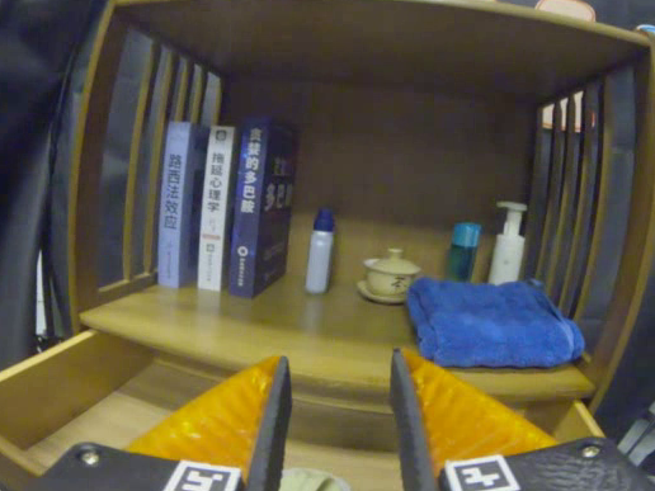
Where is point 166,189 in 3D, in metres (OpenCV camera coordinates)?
(-0.213, -0.080, 0.518)

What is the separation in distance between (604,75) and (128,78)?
32.28 inches

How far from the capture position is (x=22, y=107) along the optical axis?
0.566 m

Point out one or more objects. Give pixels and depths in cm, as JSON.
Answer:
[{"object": "folded blue towel", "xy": [491, 322], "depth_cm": 39.1}, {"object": "blue cap", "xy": [323, 222], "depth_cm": 59.5}, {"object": "white pump bottle", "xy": [508, 244], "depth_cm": 56.1}, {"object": "lidded teacup", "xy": [391, 273], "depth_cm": 56.0}, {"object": "countertop", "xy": [283, 334], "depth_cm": 44.1}, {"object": "wooden drawer", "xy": [29, 393], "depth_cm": 29.3}]

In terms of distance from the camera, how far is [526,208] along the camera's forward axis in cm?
55.0

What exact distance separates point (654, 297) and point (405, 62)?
74.6 cm

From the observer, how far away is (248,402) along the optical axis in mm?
112

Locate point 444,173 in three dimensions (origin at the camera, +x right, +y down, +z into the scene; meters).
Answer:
(0.189, -0.131, 0.641)

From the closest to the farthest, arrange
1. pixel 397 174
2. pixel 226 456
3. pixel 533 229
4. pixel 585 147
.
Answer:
pixel 226 456
pixel 585 147
pixel 533 229
pixel 397 174

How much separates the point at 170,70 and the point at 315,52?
7.71 inches

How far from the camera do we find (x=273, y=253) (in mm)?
612

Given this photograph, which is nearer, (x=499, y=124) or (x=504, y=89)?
(x=504, y=89)

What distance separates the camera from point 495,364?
367mm

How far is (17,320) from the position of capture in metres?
0.633

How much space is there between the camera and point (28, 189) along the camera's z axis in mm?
641

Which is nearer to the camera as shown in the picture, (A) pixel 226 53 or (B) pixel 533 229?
(A) pixel 226 53

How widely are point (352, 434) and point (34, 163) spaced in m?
0.751

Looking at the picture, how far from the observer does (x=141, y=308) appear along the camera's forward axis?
44.7 cm
